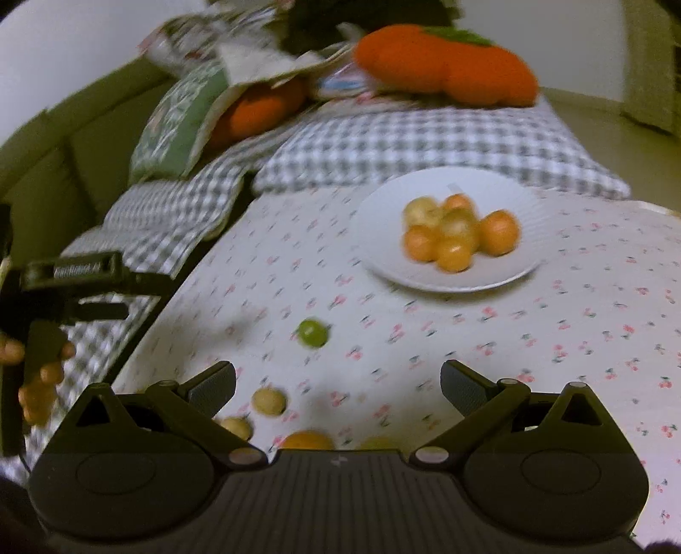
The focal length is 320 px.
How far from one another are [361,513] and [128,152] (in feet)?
3.380

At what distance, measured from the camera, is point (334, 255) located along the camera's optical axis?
0.377m

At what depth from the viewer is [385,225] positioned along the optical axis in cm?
34.4

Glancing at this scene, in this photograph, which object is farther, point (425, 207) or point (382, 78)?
point (382, 78)

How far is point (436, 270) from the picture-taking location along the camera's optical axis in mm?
289

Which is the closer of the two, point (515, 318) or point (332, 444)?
point (332, 444)

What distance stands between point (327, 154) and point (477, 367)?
38.2 centimetres

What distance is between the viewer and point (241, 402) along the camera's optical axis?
27.2cm

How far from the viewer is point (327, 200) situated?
455 millimetres

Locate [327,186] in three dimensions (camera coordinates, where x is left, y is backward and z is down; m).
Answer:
(0.016, -0.488, -0.166)

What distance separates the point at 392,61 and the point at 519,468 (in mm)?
566

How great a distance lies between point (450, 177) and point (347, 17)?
978 millimetres

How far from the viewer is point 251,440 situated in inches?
9.61

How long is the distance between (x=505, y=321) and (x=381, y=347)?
0.379 feet

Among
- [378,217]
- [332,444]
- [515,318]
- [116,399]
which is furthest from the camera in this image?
[378,217]

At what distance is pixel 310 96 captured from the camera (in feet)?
2.207

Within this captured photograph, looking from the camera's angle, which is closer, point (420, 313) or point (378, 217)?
point (420, 313)

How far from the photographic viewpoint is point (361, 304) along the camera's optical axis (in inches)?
12.38

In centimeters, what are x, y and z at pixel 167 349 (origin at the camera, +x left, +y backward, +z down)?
(21.1, -34.8, 7.3)

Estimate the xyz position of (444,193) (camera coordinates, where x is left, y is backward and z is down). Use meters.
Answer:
(-0.130, -0.360, -0.118)

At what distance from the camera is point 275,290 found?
0.364 metres

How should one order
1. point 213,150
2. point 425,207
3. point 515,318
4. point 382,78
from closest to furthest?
point 515,318, point 425,207, point 382,78, point 213,150

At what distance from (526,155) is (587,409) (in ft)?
1.342
